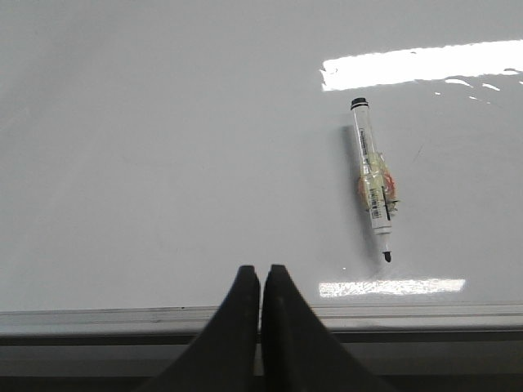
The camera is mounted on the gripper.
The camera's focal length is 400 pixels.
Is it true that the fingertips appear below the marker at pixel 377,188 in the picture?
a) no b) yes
b)

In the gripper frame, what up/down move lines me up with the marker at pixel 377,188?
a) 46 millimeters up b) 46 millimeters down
b)

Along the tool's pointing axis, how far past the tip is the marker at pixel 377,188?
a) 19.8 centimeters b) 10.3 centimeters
a)

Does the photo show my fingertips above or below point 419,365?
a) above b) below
a)

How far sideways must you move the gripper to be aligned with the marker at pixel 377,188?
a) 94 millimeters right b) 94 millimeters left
a)

